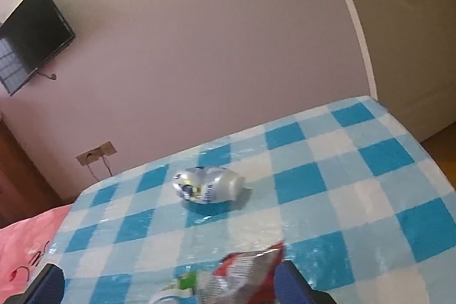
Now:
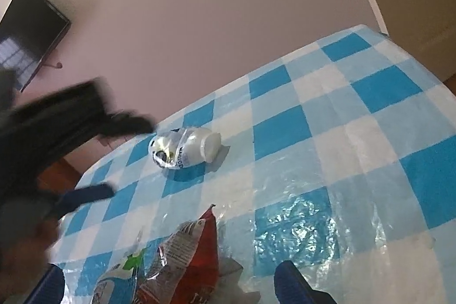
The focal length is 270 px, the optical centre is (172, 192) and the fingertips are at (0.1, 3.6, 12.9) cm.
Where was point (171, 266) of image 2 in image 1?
[247, 285]
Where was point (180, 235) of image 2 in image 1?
[253, 260]
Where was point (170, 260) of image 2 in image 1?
[247, 281]
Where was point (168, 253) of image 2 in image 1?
[246, 275]
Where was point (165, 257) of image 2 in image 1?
[235, 278]
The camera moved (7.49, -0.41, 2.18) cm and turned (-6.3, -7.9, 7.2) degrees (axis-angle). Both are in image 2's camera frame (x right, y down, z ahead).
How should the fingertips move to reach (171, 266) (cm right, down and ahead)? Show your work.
In image 1: (247, 285)
Lens distortion: small
Without the rotation = (247, 285) rotated by (6.3, 7.9, -7.2) degrees = (296, 244)
Disparity in x = 296 − 171 = 125 px
Pixels from centre = 296 − 172 = 124 px
Depth = (focal length × move right − pixels from centre × move ahead) ÷ disparity = (270 × 7.49 − 124 × 2.18) ÷ 125 = (2022.3 − 270.32) ÷ 125 = 1751.98 ÷ 125 = 14.0 cm
Right of the camera ≈ 0.0 cm
Down from the camera ≈ 4.0 cm
Offset = (right, down, depth) − fingertips = (0.0, 4.0, 14.0) − (0.1, 3.6, 12.9) = (-0.1, 0.4, 1.1) cm
If I closed now, would that point be between the fingertips? maybe
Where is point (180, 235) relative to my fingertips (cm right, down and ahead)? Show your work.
In image 1: (253, 260)
Lens distortion: small
Without the rotation = (253, 260) rotated by (6.3, 7.9, -7.2) degrees = (300, 219)
Disparity in x = 300 − 180 = 120 px
Pixels from centre = 300 − 172 = 128 px
Depth = (focal length × move right − pixels from centre × move ahead) ÷ disparity = (270 × 7.49 − 128 × 2.18) ÷ 120 = (2022.3 − 279.04) ÷ 120 = 1743.26 ÷ 120 = 14.5 cm
Right of the camera = (x − centre x) × depth ÷ focal length = (180 − 172) × 14.5 ÷ 270 = 0.4 cm
Down from the camera = (y − centre y) × depth ÷ focal length = (235 − 192) × 14.5 ÷ 270 = 2.3 cm
Offset = (right, down, depth) − fingertips = (0.4, 2.3, 14.5) − (0.1, 3.6, 12.9) = (0.3, -1.3, 1.6) cm
If I closed now, would that point be between the fingertips? no
